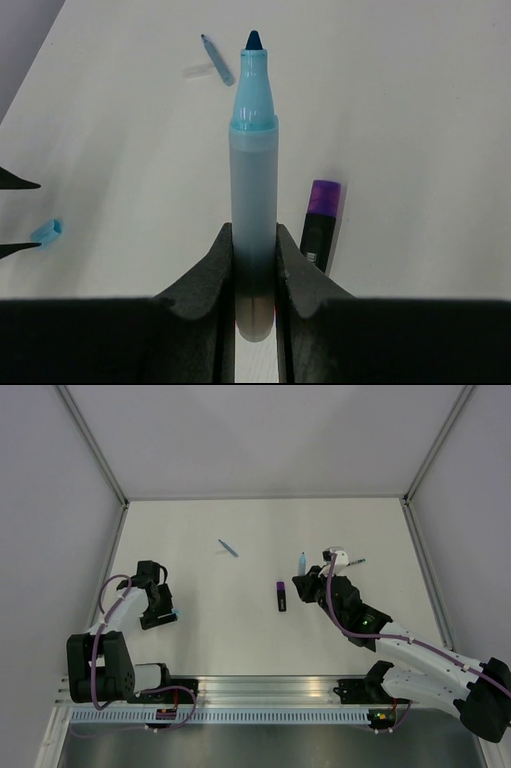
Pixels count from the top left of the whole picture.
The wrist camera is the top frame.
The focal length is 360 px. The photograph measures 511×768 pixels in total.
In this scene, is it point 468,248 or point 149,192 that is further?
point 149,192

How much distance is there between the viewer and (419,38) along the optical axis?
354 millimetres

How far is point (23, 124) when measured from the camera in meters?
0.598

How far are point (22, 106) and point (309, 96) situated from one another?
51.8 cm

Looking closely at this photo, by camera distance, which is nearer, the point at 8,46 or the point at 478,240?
the point at 478,240

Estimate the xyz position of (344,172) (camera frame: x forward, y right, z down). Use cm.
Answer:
(33.9, 8.3, -1.8)

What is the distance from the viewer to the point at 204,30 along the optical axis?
49.2cm

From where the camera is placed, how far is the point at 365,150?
1.109ft

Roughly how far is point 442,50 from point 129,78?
406mm

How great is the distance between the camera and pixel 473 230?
27.9cm

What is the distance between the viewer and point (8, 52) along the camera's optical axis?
66.8 cm

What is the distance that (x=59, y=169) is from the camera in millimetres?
517

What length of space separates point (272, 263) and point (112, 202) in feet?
1.243

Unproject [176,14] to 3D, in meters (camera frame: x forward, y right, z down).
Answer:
(0.530, -0.118, -0.262)

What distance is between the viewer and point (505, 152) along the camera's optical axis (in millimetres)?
288

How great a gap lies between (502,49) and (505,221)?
6.29 inches

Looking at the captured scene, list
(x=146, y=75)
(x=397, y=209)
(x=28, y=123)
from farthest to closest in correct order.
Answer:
1. (x=28, y=123)
2. (x=146, y=75)
3. (x=397, y=209)
